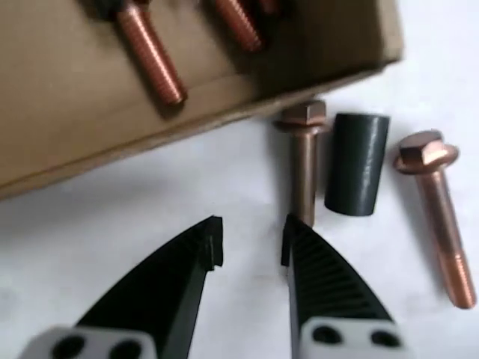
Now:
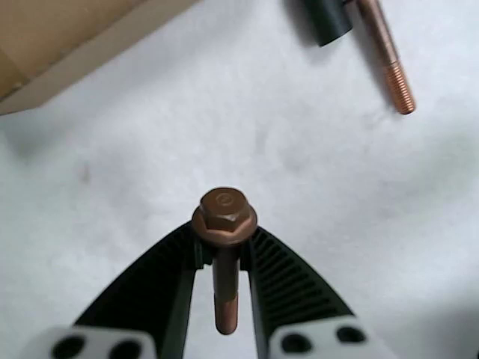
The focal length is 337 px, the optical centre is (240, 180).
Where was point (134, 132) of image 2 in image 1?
[83, 261]
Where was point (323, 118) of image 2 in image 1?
hidden
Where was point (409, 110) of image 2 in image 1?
[468, 305]
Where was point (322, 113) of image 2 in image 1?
hidden
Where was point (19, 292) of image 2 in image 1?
out of view
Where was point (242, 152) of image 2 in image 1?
[233, 311]
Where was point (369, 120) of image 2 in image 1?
[411, 301]
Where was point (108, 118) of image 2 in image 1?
[49, 238]
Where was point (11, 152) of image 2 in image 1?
out of view
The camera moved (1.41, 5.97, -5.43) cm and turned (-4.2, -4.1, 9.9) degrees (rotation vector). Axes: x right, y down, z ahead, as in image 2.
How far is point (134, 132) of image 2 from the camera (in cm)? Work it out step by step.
Same point in image 1: (83, 261)
Lens distortion: small
Without the rotation = (83, 261) rotated by (4.2, 4.1, -9.9) degrees = (127, 256)
Shift in y = 256 - 132 = 124 px
Pixels from centre = 256 - 180 = 76 px
Depth = (focal length · move down - pixels from centre · move ahead) / shift = (337 · 5.97 - 76 · (-5.43)) / 124 = (2011.89 - (-412.68)) / 124 = 2424.57 / 124 = 19.6 cm
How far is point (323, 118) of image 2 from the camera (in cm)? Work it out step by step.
Same point in image 1: hidden, so can't triangulate
Estimated depth ≈ 19.1 cm
